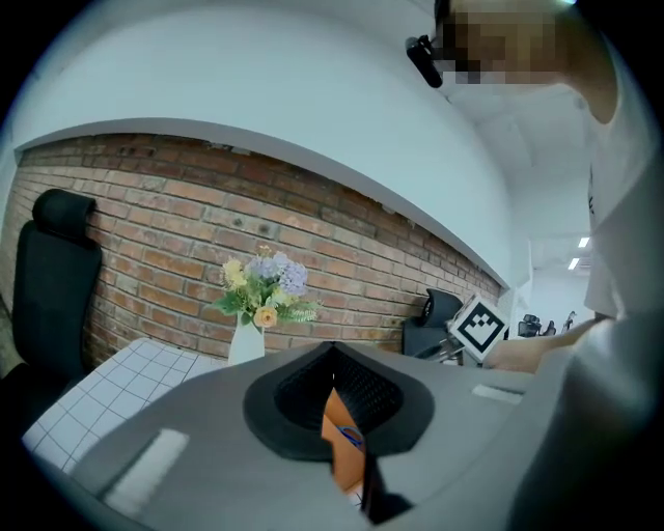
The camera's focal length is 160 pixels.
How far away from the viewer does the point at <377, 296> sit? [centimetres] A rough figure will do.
62 centimetres

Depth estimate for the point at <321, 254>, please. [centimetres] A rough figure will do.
53 centimetres

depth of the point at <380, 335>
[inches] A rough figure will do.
25 inches

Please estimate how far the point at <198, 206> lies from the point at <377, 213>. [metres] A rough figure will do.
0.64 metres

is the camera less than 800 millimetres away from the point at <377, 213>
Yes

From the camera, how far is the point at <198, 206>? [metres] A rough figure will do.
0.38 metres

